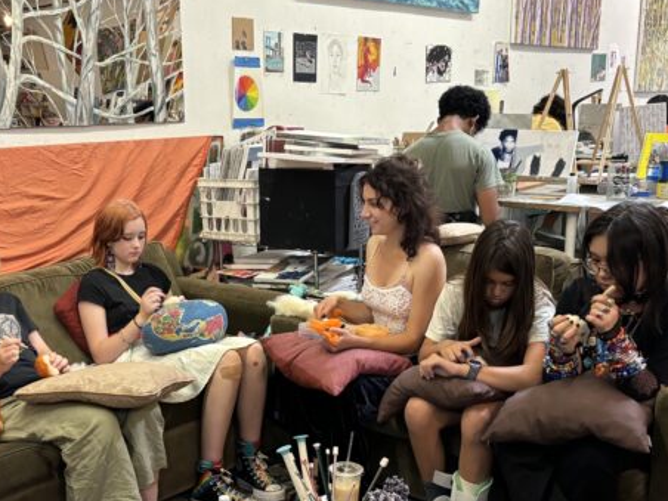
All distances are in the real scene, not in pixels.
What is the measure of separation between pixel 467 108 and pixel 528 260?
6.16ft

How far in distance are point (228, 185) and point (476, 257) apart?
1.53 meters

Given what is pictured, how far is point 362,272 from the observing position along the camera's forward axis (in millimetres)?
3670

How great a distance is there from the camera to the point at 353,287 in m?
3.64

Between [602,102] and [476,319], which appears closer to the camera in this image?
[476,319]

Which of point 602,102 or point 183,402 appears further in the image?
point 602,102

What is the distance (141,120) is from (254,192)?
587 millimetres

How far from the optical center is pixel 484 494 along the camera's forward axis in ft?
7.81

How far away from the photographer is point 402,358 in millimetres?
2826

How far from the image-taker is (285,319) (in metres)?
3.06

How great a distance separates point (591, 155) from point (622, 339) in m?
4.42

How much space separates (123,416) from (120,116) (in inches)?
62.5

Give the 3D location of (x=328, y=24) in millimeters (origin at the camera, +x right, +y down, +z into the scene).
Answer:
(-37, -1210, 4670)

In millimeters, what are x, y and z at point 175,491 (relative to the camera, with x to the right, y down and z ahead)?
(-532, 809, 2756)

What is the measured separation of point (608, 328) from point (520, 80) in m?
4.80

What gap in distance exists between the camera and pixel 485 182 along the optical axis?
418 centimetres

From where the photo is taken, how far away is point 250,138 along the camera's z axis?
4036mm

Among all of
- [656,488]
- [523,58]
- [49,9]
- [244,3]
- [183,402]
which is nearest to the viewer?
[656,488]

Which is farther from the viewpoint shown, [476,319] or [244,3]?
[244,3]

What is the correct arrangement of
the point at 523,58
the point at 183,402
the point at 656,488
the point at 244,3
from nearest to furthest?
the point at 656,488, the point at 183,402, the point at 244,3, the point at 523,58

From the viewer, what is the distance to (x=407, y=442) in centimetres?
276

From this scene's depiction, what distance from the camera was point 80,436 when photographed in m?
2.28

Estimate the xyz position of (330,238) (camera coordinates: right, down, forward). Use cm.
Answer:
(-2, -5, 350)
